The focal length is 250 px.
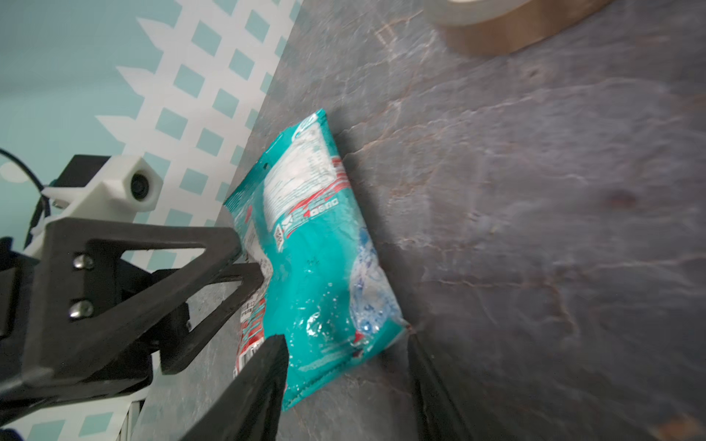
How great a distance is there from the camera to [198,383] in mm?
238

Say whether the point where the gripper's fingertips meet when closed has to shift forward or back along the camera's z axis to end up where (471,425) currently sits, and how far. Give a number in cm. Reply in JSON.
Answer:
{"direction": "back", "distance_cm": 3.6}

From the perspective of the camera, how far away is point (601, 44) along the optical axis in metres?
0.086

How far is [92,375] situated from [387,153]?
176 millimetres

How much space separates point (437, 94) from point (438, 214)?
0.207ft

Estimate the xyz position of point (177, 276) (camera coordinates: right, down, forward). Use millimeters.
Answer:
(-85, 29, 123)

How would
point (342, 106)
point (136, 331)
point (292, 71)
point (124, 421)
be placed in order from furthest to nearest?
1. point (124, 421)
2. point (292, 71)
3. point (342, 106)
4. point (136, 331)

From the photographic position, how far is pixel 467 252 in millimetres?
98

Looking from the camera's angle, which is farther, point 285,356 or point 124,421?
point 124,421

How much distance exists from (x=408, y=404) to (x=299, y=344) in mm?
50

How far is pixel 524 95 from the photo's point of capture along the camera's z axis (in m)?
0.100

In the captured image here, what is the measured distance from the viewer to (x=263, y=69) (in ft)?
1.298

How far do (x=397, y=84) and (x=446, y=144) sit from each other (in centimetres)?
6.1

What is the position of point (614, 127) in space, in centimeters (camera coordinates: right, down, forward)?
(8.4, -2.5, 7.8)

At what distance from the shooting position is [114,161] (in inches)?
6.89

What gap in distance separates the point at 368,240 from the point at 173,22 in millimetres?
394

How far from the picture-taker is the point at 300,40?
0.314 m

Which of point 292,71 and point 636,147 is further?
point 292,71

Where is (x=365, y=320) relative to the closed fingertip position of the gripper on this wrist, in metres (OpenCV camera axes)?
(0.007, -0.009, 0.009)

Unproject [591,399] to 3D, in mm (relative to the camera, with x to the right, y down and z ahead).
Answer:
(65, 46, 66)

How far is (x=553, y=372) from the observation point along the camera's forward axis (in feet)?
0.235

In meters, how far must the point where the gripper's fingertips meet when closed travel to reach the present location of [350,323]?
0.013

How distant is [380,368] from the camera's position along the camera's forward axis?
0.361 feet

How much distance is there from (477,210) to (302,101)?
0.215 m

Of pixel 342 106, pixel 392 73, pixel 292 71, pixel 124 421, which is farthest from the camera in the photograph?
pixel 124 421

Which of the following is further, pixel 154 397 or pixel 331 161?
pixel 154 397

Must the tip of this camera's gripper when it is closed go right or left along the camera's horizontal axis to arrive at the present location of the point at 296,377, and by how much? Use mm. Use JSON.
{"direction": "left", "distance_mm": 23}
